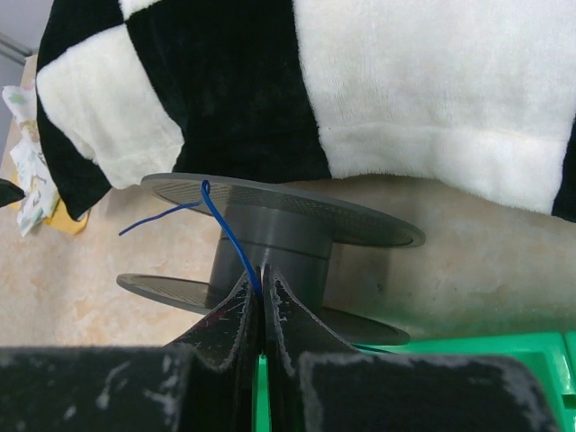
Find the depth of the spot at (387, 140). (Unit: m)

Approximately 0.259 m

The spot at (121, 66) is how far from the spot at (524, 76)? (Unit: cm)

Approximately 27.5 cm

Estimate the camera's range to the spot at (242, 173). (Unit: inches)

Approximately 11.6 in

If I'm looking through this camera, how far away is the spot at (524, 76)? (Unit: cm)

Approximately 19.7 cm

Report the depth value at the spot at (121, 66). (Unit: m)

Approximately 0.303 m

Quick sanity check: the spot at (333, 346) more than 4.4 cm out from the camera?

Yes

